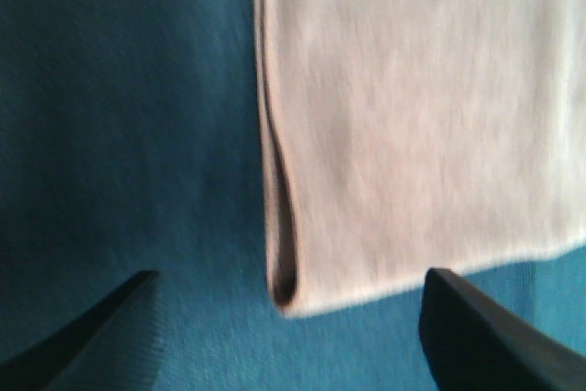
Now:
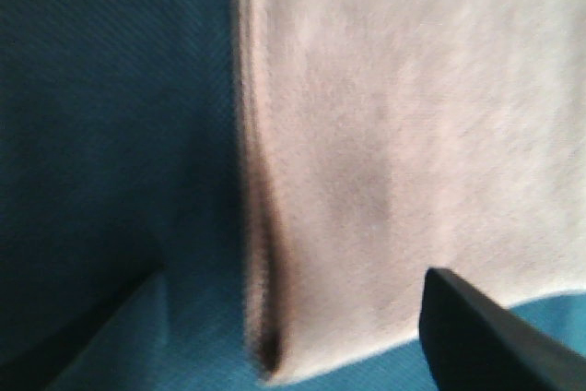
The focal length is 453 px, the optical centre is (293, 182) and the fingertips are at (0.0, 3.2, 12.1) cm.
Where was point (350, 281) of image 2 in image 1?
[347, 239]
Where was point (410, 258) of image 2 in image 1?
[395, 223]
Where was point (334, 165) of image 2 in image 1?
[332, 146]
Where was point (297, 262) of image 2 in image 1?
[304, 223]
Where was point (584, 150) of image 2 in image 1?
[545, 137]
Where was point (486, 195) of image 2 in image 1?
[459, 173]
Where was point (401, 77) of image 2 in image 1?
[386, 71]
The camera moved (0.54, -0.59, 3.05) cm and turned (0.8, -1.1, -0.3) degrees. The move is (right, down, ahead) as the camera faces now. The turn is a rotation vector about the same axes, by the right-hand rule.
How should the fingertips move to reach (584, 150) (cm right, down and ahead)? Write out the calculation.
Match in image 1: (545, 137)
Lens distortion: small
Without the rotation = (545, 137) rotated by (-0.8, 1.1, 0.3) degrees = (556, 144)
Shift in x = 556 - 584 = -28 px
Pixels from centre = 556 - 293 = 263 px
Depth = (focal length * move right - pixels from centre * move ahead) / shift = (453 * 0.54 - 263 * 3.05) / (-28) = (244.62 - 802.15) / (-28) = -557.53 / (-28) = 19.9 cm
Right of the camera ~ 12.6 cm
Down from the camera ~ -1.4 cm
From the fingertips = (right, down, depth) - fingertips = (12.6, -1.4, 19.9) - (0.0, 3.2, 12.1) = (12.6, -4.6, 7.8) cm
Between the fingers? no
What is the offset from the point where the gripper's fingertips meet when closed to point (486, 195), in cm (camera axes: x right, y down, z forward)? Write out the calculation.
Match in image 1: (459, 173)
Lens distortion: small
Without the rotation = (459, 173) rotated by (-0.8, 1.1, 0.3) degrees = (469, 180)
Shift in x = 469 - 486 = -17 px
Pixels from centre = 469 - 293 = 176 px
Depth = (focal length * move right - pixels from centre * move ahead) / shift = (453 * 0.54 - 176 * 3.05) / (-17) = (244.62 - 536.8) / (-17) = -292.18 / (-17) = 17.2 cm
Right of the camera = (x - centre x) * depth / focal length = (486 - 293) * 17.2 / 453 = 7.3 cm
Down from the camera = (y - centre y) * depth / focal length = (195 - 182) * 17.2 / 453 = 0.5 cm
From the fingertips = (right, down, depth) - fingertips = (7.3, 0.5, 17.2) - (0.0, 3.2, 12.1) = (7.3, -2.7, 5.1) cm
Between the fingers? no
